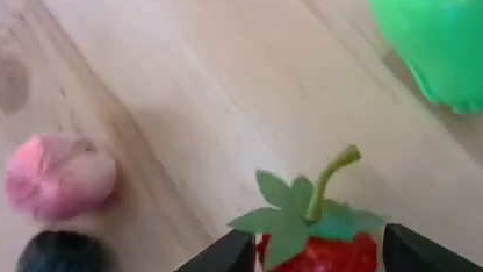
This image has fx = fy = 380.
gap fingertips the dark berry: 8 centimetres
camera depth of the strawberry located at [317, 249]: 10 centimetres
